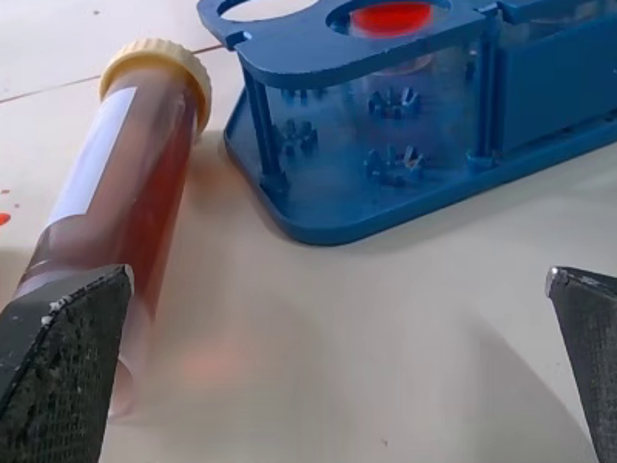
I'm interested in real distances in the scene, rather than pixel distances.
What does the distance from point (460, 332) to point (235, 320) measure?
51 millimetres

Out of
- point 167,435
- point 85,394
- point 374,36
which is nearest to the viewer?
point 85,394

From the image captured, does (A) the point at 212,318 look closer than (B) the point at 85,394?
No

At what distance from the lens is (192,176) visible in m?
0.20

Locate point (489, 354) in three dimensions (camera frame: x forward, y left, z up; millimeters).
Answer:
(126, -37, -25)

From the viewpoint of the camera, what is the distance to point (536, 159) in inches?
6.53

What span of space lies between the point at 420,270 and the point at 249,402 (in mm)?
53

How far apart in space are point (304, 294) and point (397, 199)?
0.03m

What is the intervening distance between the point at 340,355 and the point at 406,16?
89 mm

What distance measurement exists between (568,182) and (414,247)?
0.05 metres

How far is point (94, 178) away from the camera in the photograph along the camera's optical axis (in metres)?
0.14

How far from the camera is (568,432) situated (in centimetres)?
10.9

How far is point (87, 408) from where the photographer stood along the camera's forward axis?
0.259 feet

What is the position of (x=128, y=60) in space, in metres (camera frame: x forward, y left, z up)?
(0.181, 0.054, 0.051)

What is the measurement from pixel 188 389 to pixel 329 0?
0.340ft

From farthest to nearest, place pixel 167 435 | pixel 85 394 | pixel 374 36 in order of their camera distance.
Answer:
pixel 374 36, pixel 167 435, pixel 85 394

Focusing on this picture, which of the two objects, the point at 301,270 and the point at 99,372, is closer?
the point at 99,372

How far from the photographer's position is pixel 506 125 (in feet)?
0.52

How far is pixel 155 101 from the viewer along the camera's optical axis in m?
0.17

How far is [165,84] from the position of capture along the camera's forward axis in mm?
176

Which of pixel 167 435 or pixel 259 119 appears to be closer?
pixel 167 435

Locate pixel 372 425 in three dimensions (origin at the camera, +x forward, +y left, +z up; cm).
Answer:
(11.7, -1.2, -3.7)

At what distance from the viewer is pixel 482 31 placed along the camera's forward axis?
142 mm
